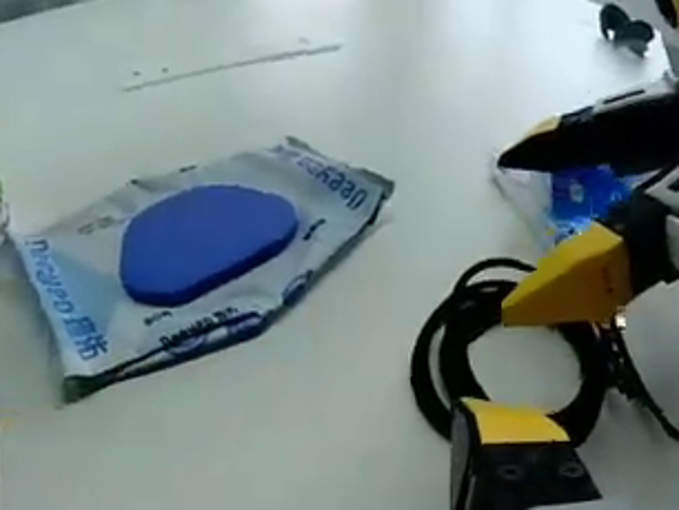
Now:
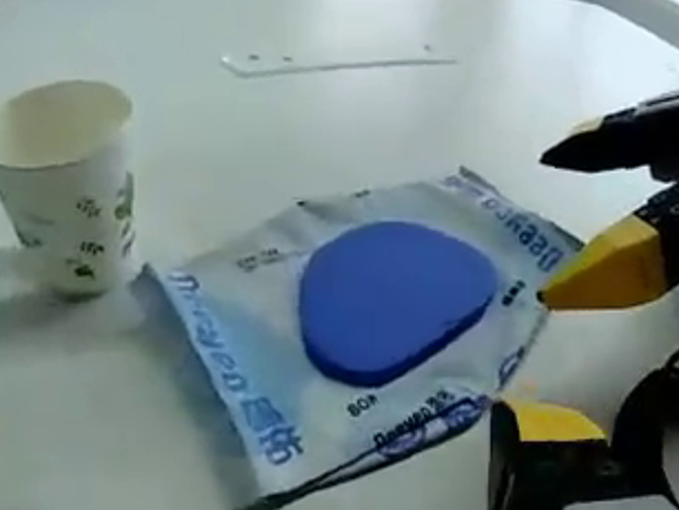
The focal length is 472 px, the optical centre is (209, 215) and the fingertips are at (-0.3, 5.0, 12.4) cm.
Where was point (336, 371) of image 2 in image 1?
[141, 296]
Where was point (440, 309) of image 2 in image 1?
[239, 246]
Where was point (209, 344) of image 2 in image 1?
[47, 282]
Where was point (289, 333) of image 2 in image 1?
[113, 274]
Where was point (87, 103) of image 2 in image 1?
out of view
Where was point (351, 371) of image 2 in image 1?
[151, 294]
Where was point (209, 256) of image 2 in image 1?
[58, 226]
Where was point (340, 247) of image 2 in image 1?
[159, 209]
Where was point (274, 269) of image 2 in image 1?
[107, 231]
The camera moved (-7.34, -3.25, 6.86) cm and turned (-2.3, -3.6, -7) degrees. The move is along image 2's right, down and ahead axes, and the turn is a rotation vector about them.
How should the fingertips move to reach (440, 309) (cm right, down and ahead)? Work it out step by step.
In image 1: (239, 246)
Lens distortion: too large to triangulate
Depth by eye ≈ 18.9 cm
Right of the camera ≈ 10.3 cm
Down from the camera ≈ 4.2 cm
From the fingertips = (right, down, depth) - fingertips = (10.3, 4.2, 18.9) - (-0.3, 5.0, 12.4) = (10.6, -0.8, 6.5) cm
Between the fingers? no
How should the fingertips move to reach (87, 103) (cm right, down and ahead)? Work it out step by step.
In image 1: out of view, so can't triangulate
Depth by eye ≈ 20.3 cm
Right of the camera ≈ -5.5 cm
Down from the camera ≈ -5.0 cm
From the fingertips = (right, down, depth) - fingertips = (-5.5, -5.0, 20.3) - (-0.3, 5.0, 12.4) = (-5.2, -10.0, 7.9) cm
Between the fingers? no
